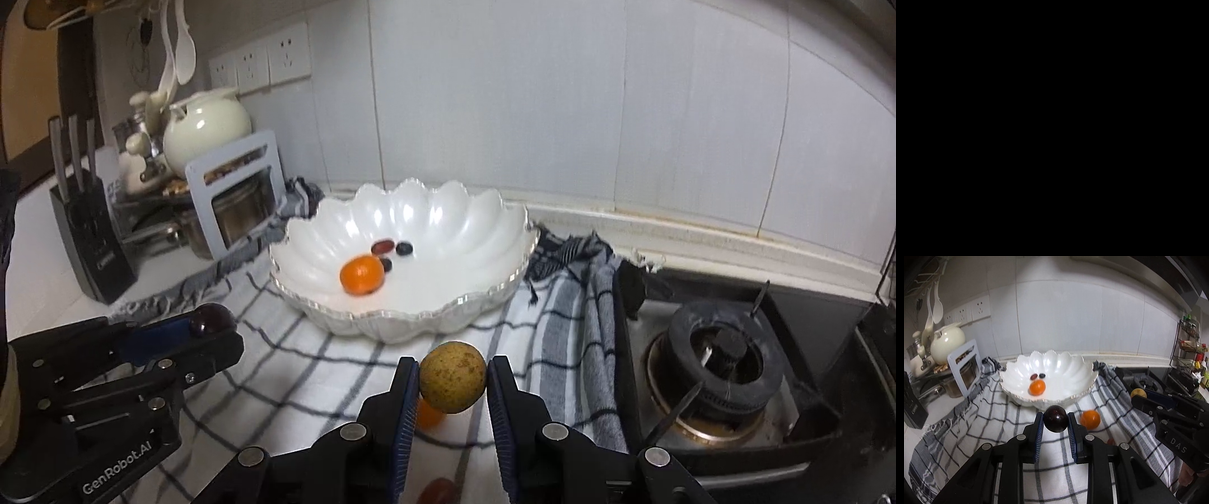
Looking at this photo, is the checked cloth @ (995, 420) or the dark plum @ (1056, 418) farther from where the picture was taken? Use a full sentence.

Measured from the camera, the farther of the checked cloth @ (995, 420) and the dark plum @ (1056, 418) is the checked cloth.

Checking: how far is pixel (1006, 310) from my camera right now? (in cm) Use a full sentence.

From where the picture was taken, pixel (1006, 310) is about 34.4 cm away.

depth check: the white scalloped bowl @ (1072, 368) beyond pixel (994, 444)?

yes

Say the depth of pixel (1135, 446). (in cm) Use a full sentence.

The range from the camera to pixel (1135, 446) is 18.2 cm.

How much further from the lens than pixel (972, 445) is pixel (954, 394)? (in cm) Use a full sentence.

The camera's distance to pixel (954, 394) is greater than its distance to pixel (972, 445) by 12.3 cm.

